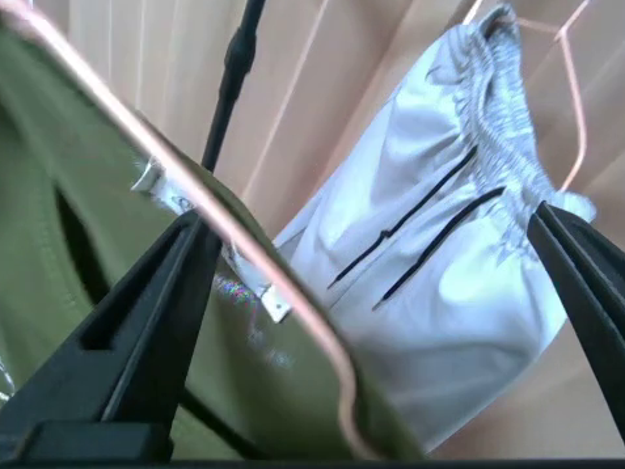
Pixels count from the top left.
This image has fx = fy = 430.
Say the depth of point (509, 207). Reply in plain English.
Answer: Roughly 27.2 centimetres.
Say the depth of point (511, 281). Reply in plain English.
Answer: Roughly 24.7 centimetres.
Say the depth of point (455, 298). Reply in plain English.
Answer: Roughly 27.0 centimetres.
Say the depth of point (510, 71). Reply in plain English.
Answer: Roughly 34.9 centimetres.
